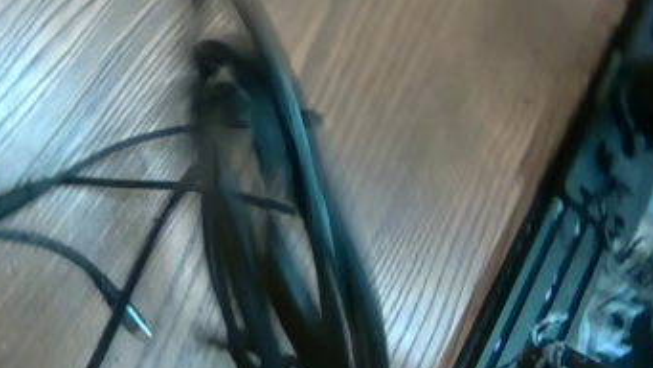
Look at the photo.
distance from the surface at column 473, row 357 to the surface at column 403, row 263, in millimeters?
75 mm.

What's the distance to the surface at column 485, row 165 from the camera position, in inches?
18.2 in.

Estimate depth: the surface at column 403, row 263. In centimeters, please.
42.6 cm.

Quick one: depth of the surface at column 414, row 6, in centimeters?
44.4 cm.

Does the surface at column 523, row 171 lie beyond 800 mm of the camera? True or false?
False.

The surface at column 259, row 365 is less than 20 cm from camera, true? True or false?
False.

